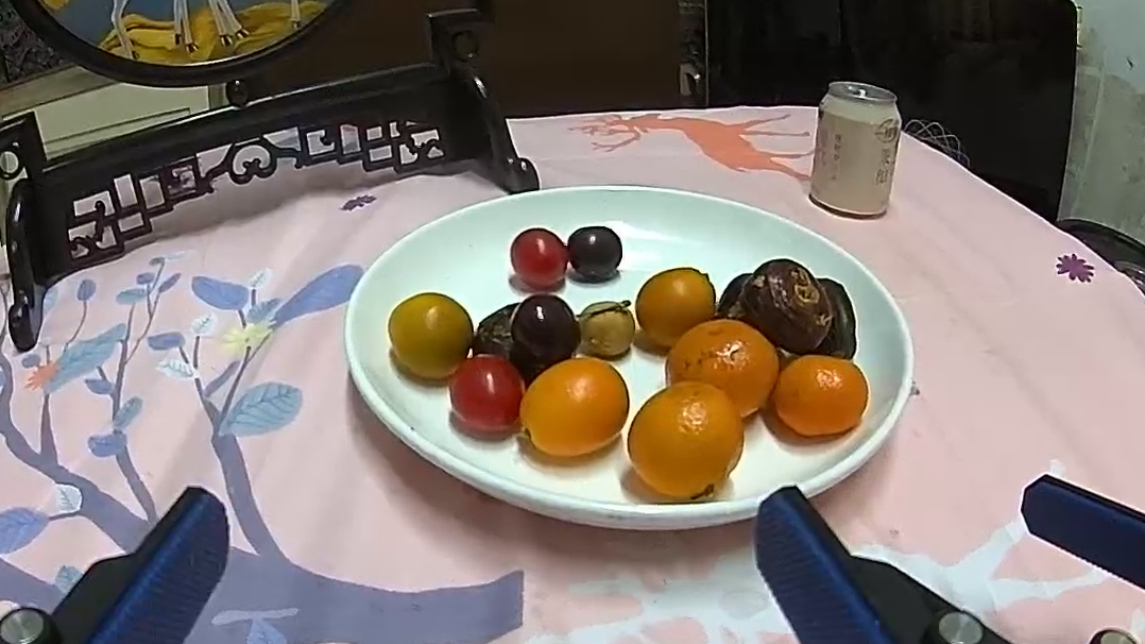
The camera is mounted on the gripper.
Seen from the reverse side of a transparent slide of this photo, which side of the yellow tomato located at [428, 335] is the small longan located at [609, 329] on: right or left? Left.
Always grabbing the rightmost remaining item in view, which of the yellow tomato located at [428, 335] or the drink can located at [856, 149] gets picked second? The yellow tomato.
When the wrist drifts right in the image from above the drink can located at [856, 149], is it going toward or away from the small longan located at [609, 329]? Away from.
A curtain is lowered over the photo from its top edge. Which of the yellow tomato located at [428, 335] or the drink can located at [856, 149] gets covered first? The drink can.
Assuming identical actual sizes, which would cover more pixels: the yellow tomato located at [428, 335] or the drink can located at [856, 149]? The yellow tomato.
